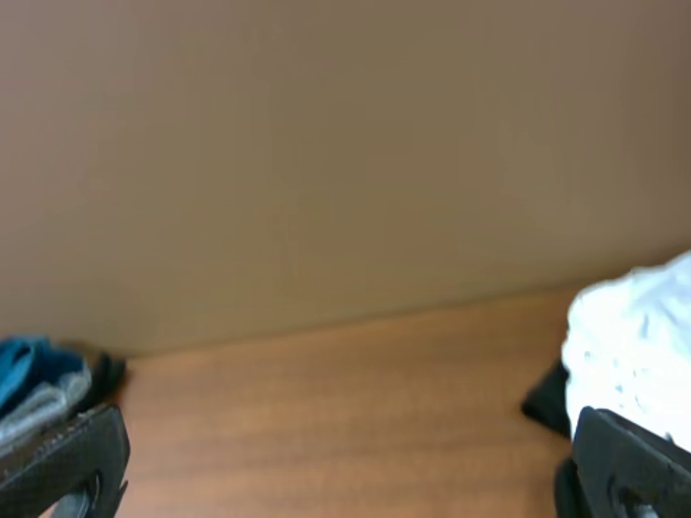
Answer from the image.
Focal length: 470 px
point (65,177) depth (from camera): 0.59 metres
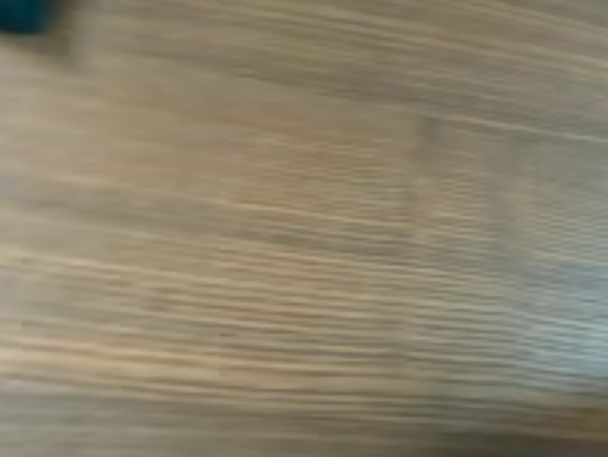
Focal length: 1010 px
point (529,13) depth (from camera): 0.36 metres
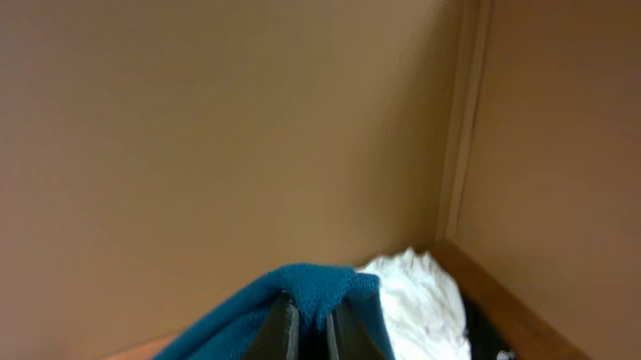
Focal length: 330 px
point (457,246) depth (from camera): 0.92 metres
